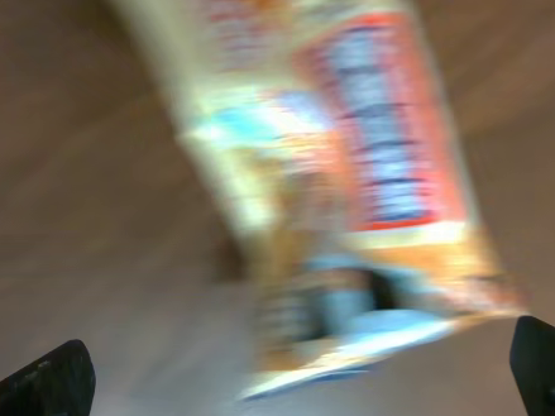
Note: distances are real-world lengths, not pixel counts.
> how far pixel (113, 87) from pixel (431, 183)
Around 15.2 cm
> Roughly how far is pixel (357, 307) from pixel (330, 326) in the actual scene?
Around 1.3 cm
> Need depth of pixel (292, 411) from the camera.
Around 23.0 cm
> Taking 30 cm as the threshold, is pixel (113, 87) beyond it from the camera? Reply YES or NO.
NO
